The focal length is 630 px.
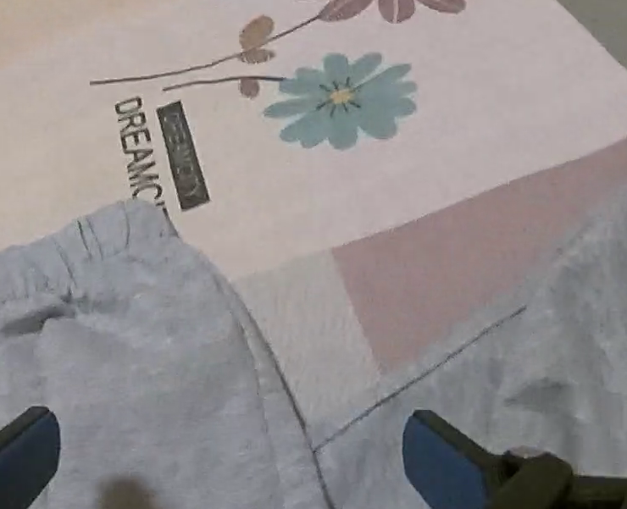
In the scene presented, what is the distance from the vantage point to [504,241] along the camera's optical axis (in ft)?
0.79

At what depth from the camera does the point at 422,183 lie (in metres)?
0.26

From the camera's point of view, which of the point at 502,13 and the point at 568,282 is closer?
the point at 568,282

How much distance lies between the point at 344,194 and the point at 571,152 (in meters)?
0.10

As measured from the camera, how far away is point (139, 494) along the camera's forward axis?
199mm

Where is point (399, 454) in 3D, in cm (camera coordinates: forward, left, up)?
(19.3, -2.8, -6.3)

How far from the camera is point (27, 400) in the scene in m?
0.23

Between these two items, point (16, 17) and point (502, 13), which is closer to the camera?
point (502, 13)

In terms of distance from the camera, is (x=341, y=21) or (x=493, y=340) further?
(x=341, y=21)

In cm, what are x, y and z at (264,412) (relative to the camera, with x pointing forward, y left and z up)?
(21.1, 1.6, -5.4)

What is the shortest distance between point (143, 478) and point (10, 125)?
0.24 metres

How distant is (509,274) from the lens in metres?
0.23

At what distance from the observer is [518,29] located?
0.30m

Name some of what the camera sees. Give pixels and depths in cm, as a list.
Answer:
- patchwork flower-print sheet [86, 21]: 38.2 cm

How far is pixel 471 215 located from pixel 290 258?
2.99 inches

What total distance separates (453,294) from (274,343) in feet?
0.23

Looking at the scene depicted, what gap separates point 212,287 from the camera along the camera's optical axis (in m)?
0.25

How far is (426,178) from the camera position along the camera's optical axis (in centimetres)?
26.4
